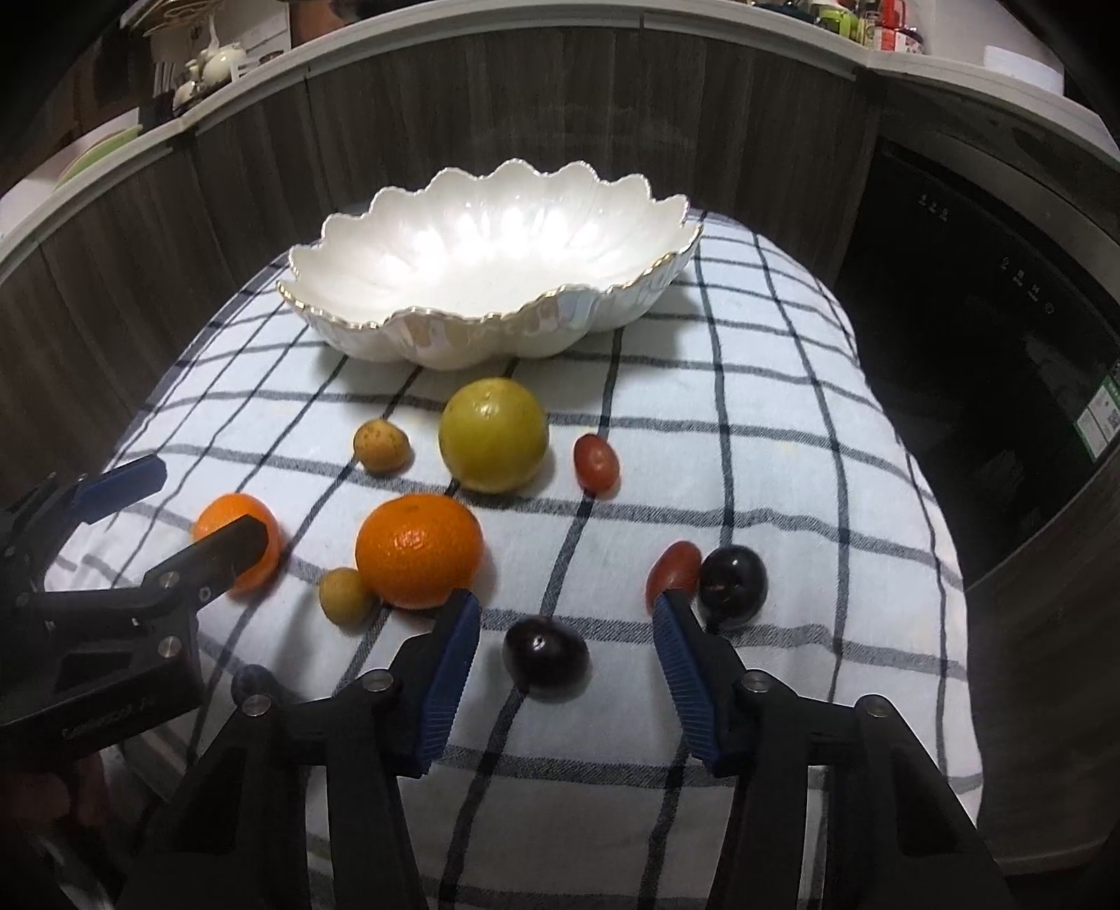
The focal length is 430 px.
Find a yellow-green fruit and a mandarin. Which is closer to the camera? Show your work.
Yellow-green fruit: pixel (493, 433), depth ≈ 16.3 cm
Mandarin: pixel (418, 549), depth ≈ 13.2 cm
Compare the depths: 13.2 < 16.3
Closer: mandarin
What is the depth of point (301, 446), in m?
0.209
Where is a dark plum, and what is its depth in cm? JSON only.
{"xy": [546, 656], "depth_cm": 12.4}
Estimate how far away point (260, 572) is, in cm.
14.6
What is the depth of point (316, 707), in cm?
6.7
